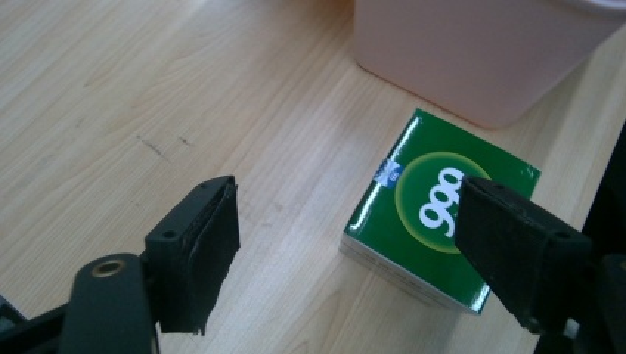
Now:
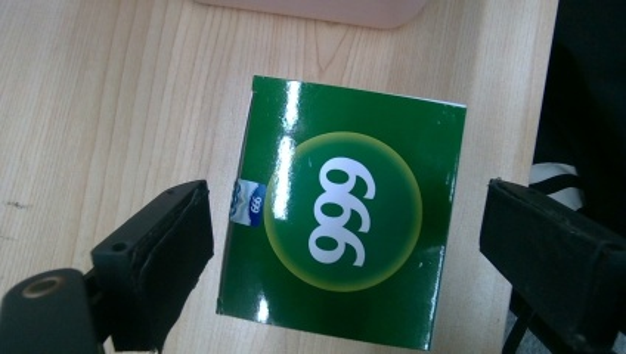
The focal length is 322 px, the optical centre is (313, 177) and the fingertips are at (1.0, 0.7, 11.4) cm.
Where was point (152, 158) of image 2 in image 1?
[290, 147]
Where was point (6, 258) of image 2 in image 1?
[159, 172]
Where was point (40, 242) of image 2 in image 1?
[187, 171]
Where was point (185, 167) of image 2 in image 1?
[310, 161]
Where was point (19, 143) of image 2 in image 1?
[207, 105]
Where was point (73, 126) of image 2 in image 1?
[246, 107]
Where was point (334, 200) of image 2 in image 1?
[445, 191]
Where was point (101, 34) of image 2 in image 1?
[290, 63]
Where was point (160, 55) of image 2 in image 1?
[323, 88]
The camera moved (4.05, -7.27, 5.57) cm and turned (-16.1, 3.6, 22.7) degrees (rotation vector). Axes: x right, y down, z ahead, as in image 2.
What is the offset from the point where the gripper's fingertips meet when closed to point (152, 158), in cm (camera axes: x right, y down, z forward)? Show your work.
Match in image 1: (290, 147)
Lens distortion: small
Corrected for the turn = (290, 147) rotated by (16.1, -3.6, -22.7) degrees = (239, 69)
Disparity in y = 69 - 158 = -89 px
Pixels from centre = 69 - 177 = -108 px
Depth = (focal length × move down - pixels from centre × move ahead) / disparity = (322 × (-7.27) - (-108) × 5.57) / (-89) = (-2340.94 - (-601.56)) / (-89) = -1739.38 / (-89) = 19.5 cm
Right of the camera = (x - centre x) × depth / focal length = (152 - 313) × 19.5 / 322 = -9.8 cm
Down from the camera = (y - centre y) × depth / focal length = (158 - 177) × 19.5 / 322 = -1.2 cm
From the fingertips = (right, down, depth) - fingertips = (-9.8, -1.2, 19.5) - (1.0, 0.7, 11.4) = (-10.8, -1.9, 8.1) cm
Between the fingers? no
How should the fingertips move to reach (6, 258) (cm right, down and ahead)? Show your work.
Match in image 1: (159, 172)
Lens distortion: small
Corrected for the turn = (159, 172) rotated by (16.1, -3.6, -22.7) degrees = (123, 148)
Disparity in x = 123 - 6 = 117 px
Pixels from centre = 123 - 313 = -190 px
Depth = (focal length × move right - pixels from centre × move ahead) / disparity = (322 × 4.05 - (-190) × 5.57) / 117 = (1304.1 - (-1058.3)) / 117 = 2362.4 / 117 = 20.2 cm
Right of the camera ≈ -19.4 cm
Down from the camera ≈ 5.2 cm
From the fingertips = (right, down, depth) - fingertips = (-19.4, 5.2, 20.2) - (1.0, 0.7, 11.4) = (-20.4, 4.5, 8.8) cm
Between the fingers? no
